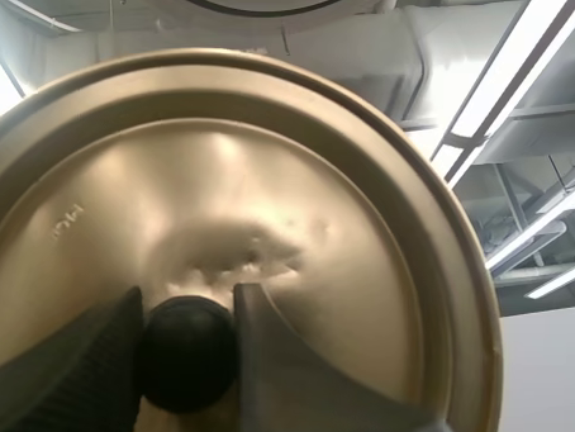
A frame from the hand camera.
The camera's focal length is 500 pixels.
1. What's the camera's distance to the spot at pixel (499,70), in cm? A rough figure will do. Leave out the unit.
173
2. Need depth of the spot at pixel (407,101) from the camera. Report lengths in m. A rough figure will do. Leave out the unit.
2.01
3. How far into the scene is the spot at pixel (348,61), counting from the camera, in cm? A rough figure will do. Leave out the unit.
183
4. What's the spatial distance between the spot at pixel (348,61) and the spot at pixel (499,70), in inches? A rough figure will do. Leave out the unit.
20
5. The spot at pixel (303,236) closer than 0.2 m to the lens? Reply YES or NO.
YES
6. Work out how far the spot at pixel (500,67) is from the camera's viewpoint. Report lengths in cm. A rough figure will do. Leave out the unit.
173
